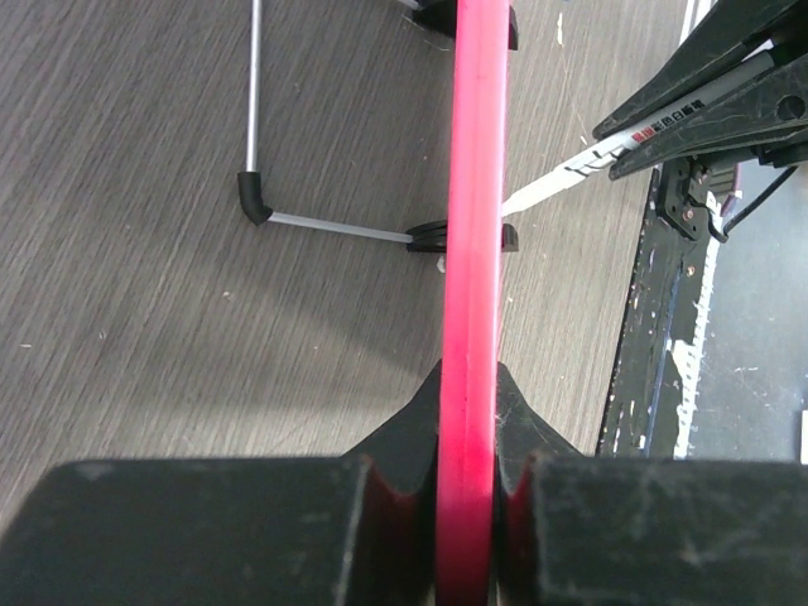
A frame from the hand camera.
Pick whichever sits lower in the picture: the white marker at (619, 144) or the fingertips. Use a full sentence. The fingertips are lower in the picture.
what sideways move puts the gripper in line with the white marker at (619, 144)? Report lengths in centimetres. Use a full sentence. The arm's lateral step to align the jaws with the white marker at (619, 144) is 6.1 centimetres right.
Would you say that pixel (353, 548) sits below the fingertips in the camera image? Yes.
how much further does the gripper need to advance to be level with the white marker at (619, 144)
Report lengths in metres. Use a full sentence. The forward offset of the white marker at (619, 144) from the gripper's fingertips along the approach axis is 0.111 metres.
